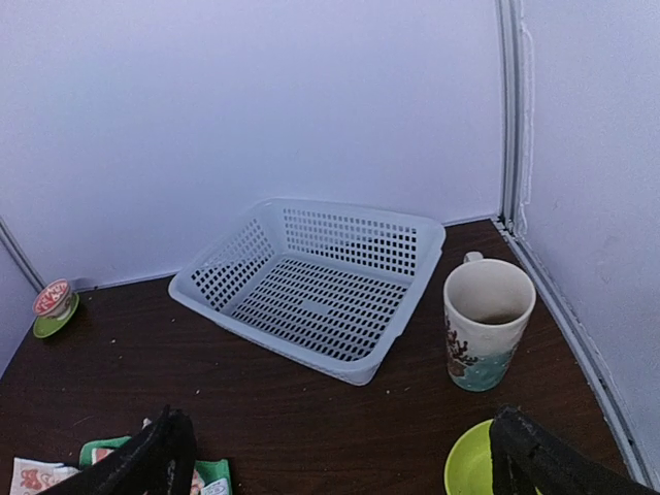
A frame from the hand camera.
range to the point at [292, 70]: 50cm
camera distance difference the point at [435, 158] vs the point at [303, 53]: 11cm
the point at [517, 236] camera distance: 61cm
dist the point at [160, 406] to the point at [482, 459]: 43cm
